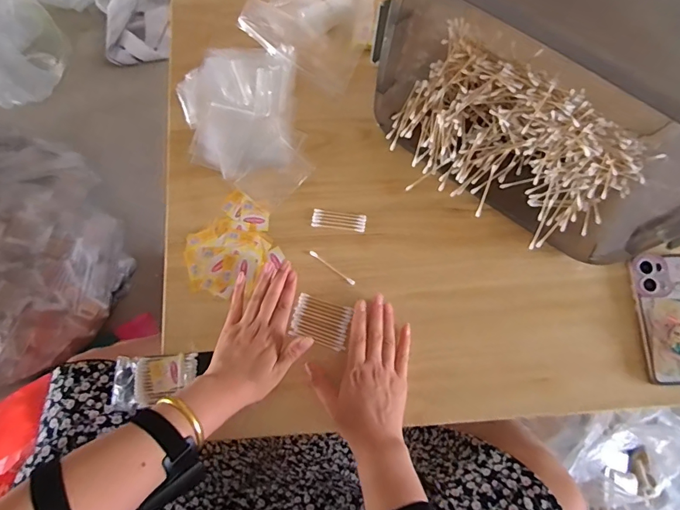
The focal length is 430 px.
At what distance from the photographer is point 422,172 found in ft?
1.928

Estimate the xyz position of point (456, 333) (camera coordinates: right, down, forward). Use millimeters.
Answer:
(152, 102, 556)

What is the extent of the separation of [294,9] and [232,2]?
0.122 metres

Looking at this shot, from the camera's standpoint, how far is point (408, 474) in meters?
0.438

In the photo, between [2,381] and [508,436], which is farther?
[2,381]

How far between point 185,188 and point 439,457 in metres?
0.523

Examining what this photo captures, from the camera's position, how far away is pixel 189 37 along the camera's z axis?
65.6cm

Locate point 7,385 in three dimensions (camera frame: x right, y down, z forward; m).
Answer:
(-0.797, 0.312, 1.023)

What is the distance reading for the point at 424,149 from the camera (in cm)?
59.0

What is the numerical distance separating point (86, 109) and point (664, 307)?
1453 mm

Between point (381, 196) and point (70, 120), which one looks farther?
point (70, 120)

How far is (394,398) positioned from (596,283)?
12.01 inches

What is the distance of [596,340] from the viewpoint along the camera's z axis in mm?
536

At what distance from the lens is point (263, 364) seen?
494 mm

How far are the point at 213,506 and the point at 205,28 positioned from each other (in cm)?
69.1

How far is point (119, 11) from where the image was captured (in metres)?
1.275

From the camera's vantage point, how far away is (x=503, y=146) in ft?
1.914

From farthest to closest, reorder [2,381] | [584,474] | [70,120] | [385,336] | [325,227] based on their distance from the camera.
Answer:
1. [70,120]
2. [2,381]
3. [584,474]
4. [325,227]
5. [385,336]

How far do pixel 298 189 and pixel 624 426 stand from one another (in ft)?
2.853

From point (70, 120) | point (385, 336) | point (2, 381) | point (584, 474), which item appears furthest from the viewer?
point (70, 120)

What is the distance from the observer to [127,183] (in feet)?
4.298

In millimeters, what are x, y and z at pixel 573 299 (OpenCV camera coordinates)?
(297, 57, 544)
